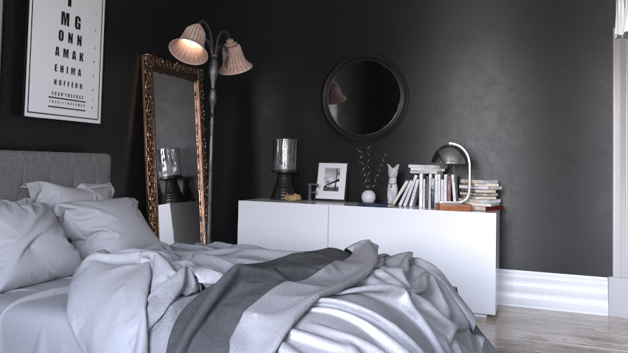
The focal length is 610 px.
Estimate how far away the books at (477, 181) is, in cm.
548.8
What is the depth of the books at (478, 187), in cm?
550.0
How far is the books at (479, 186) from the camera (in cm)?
552.2
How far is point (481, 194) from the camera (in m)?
5.492
